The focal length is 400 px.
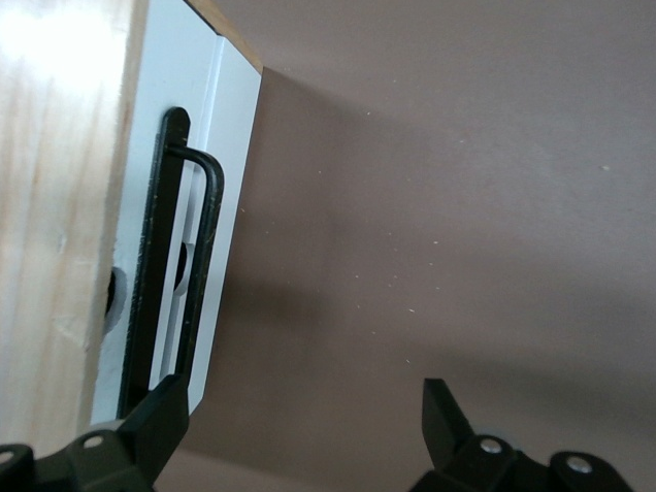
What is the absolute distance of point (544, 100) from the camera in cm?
35.3

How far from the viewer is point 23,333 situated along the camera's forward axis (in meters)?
0.195

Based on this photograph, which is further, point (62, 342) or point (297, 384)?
point (297, 384)

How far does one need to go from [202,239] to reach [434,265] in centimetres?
23.3

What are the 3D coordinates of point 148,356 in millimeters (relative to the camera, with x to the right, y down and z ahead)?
(-106, 65, 235)

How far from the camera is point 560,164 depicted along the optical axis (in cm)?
35.9

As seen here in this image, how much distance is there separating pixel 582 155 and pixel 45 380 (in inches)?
16.91

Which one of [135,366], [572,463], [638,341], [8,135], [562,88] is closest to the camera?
[572,463]

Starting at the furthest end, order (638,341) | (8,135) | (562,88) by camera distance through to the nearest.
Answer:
1. (638,341)
2. (562,88)
3. (8,135)

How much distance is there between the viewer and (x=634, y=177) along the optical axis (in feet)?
1.166

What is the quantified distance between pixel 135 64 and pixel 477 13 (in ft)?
0.991

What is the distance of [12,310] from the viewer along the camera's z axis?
193 millimetres

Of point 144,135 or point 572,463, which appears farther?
point 144,135

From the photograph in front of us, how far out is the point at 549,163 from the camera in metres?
0.360

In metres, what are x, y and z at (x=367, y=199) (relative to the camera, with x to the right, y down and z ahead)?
(0.037, -0.044, 0.379)

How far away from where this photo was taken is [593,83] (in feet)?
1.141

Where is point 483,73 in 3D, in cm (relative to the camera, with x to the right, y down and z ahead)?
(13.8, -15.4, 35.5)

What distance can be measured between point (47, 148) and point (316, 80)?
9.67 inches

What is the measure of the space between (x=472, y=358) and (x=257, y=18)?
0.382 metres

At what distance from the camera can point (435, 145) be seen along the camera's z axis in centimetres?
36.7

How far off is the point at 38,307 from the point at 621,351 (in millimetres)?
467

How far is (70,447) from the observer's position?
0.102 meters
